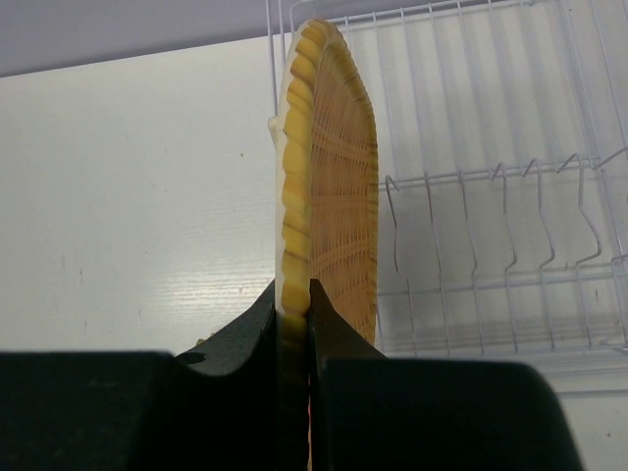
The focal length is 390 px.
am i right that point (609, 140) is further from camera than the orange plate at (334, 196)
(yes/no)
yes
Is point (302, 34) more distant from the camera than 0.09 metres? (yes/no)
yes
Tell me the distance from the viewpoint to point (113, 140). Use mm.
approximately 453 millimetres
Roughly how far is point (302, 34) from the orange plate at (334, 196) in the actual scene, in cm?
approximately 7.7 centimetres
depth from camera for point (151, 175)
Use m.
approximately 0.438 metres
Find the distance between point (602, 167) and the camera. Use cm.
approximately 36.5 centimetres
